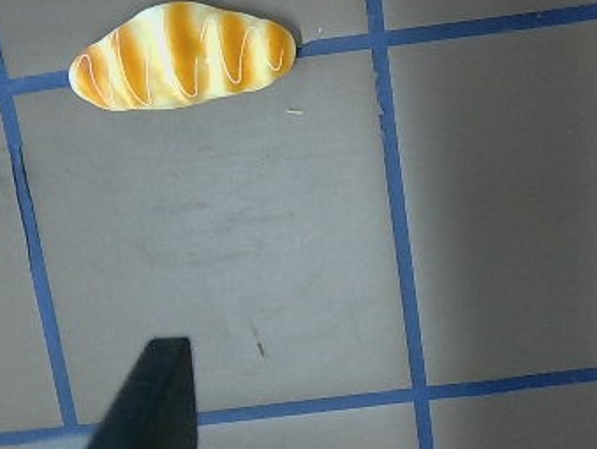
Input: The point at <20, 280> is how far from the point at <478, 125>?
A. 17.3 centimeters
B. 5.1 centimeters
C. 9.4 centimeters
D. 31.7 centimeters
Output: D
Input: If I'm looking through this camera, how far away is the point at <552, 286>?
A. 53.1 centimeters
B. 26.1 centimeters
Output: A
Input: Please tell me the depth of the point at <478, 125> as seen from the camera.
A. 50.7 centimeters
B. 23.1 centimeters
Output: A
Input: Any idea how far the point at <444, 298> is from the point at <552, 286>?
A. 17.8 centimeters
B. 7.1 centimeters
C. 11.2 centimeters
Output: B
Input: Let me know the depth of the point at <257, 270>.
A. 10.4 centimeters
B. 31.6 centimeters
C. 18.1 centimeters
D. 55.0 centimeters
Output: D
